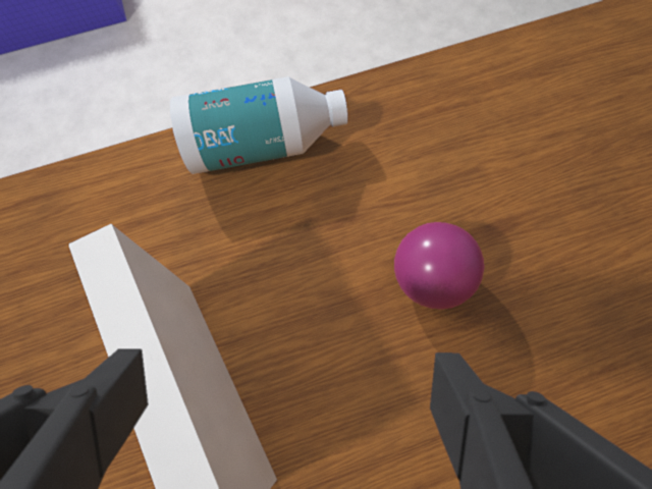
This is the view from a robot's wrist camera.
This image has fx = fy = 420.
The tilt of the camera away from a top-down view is 21°.
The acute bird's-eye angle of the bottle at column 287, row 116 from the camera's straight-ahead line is 82°.
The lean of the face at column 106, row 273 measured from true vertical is 90°.
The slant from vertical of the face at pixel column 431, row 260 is 66°.
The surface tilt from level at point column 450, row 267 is 21°.
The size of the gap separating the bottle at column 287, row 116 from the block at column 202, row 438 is 95 mm.
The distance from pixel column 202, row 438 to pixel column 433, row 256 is 183 mm.
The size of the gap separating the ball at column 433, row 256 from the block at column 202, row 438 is 147 mm.
